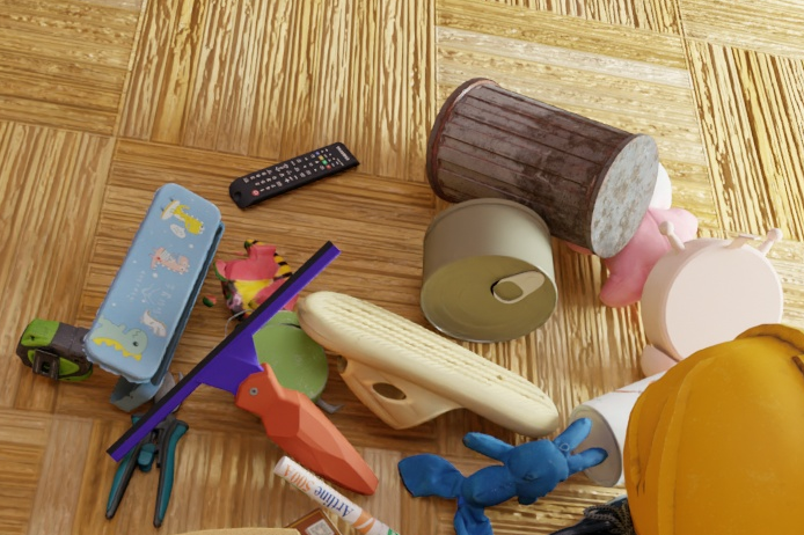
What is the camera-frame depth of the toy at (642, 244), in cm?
112.2
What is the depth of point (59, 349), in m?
0.882
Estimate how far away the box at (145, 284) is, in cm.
93.0
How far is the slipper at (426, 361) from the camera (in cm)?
95.3
